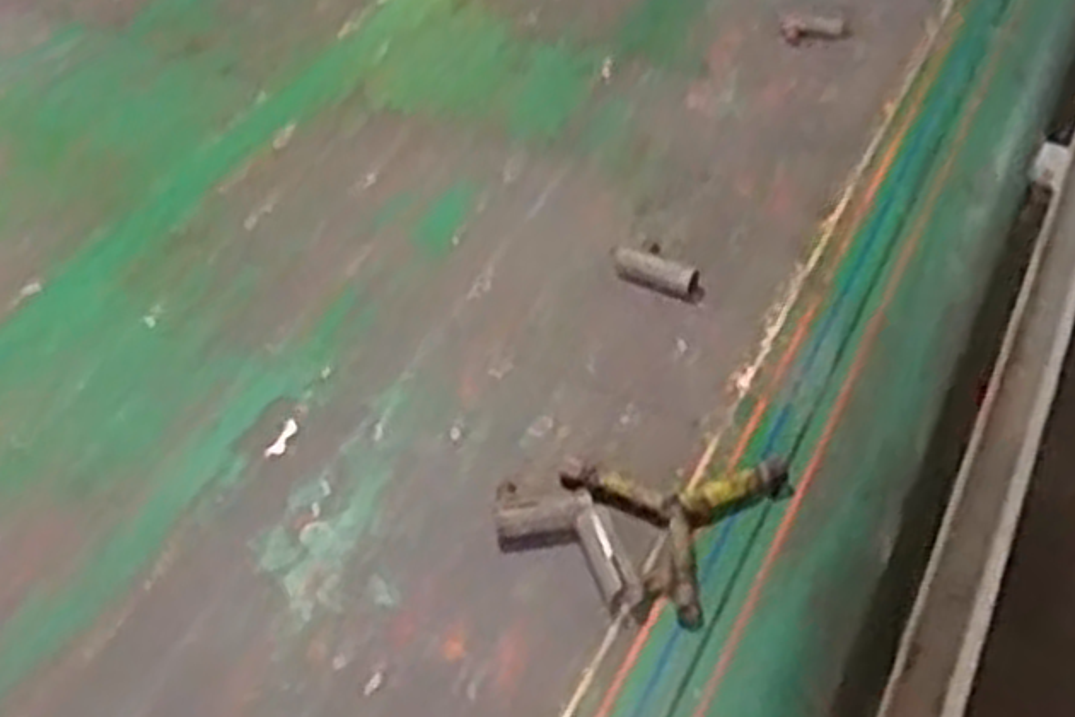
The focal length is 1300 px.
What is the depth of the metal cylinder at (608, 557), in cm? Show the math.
Edges: (579, 494), (636, 621)
Physical span ≈ 8.3 cm
Apparent span = sqrt((636 - 579)^2 + (621 - 494)^2) = 139 px
Distance from the camera = focal length * physical span / apparent span = 1300 * 8.3 / 139 = 77.6 cm
